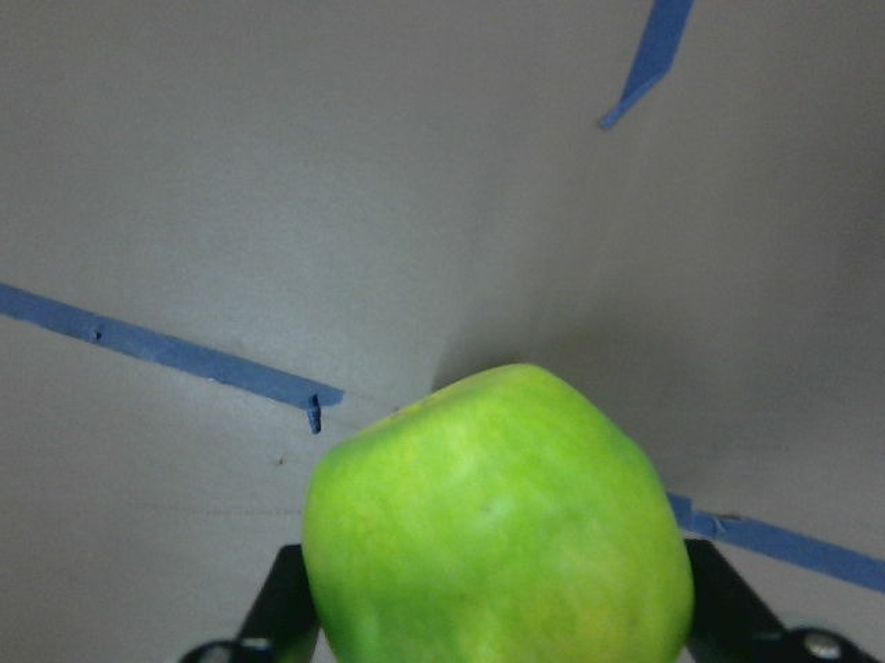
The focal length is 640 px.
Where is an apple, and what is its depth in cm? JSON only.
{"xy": [490, 525], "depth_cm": 12.3}
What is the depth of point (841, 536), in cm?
18.8
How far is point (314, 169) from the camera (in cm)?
18.6
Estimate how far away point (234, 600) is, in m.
0.22
